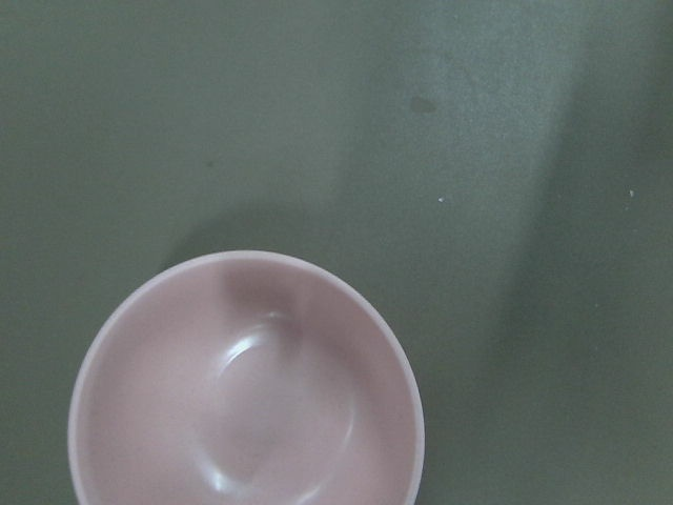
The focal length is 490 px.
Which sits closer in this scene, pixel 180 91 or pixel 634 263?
pixel 634 263

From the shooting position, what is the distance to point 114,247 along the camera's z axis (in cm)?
25.0

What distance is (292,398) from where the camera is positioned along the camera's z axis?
233mm

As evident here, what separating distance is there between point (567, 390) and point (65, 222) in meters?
0.263

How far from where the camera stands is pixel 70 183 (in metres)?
0.255

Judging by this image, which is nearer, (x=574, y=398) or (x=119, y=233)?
(x=574, y=398)

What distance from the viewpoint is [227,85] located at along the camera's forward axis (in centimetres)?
25.5

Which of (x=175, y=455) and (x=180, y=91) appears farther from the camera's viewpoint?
(x=180, y=91)

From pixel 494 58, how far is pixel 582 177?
0.243ft

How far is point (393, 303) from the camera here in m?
0.238

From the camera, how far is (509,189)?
0.240 meters

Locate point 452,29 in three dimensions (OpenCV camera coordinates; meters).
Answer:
(0.059, -0.113, 0.250)

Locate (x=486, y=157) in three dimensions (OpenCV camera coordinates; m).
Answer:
(0.074, -0.047, 0.242)

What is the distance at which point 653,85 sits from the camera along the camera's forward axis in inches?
9.45

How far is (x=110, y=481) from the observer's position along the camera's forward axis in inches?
7.60

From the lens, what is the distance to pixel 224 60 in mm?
256

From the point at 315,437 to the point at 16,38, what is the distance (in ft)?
0.873

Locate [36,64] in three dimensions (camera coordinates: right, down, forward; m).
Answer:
(-0.164, -0.101, 0.263)

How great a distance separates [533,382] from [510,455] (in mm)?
35

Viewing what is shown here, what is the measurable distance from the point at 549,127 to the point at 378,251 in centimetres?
10.5

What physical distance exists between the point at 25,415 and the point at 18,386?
15 millimetres
